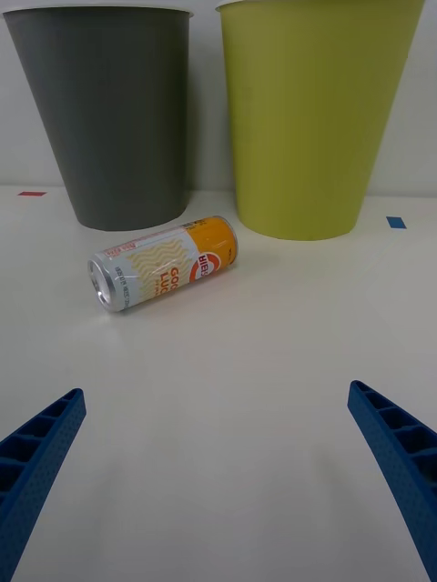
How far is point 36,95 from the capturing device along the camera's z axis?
387 millimetres

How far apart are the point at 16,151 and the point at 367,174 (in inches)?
22.10

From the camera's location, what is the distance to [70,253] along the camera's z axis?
1.352 feet

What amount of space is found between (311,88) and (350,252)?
0.172 m

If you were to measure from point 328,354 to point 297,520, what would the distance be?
0.400 feet

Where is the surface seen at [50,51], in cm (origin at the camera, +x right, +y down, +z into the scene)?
(-16.0, -23.1, 33.9)

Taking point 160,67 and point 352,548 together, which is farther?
point 160,67

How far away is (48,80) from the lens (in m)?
0.360

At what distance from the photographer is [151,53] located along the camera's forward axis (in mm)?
356

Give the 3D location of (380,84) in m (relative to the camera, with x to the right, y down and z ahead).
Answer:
(0.153, -0.196, 0.332)

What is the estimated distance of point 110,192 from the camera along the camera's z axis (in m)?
0.430

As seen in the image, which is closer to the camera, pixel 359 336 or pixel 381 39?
pixel 359 336

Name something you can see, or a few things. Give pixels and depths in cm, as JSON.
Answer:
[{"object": "can", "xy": [165, 263], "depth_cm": 30.7}]

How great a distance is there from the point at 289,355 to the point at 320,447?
0.249 feet

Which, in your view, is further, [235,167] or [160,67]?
[235,167]

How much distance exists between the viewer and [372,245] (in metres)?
0.408

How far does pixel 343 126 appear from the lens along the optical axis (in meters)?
0.347

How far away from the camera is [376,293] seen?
329 millimetres
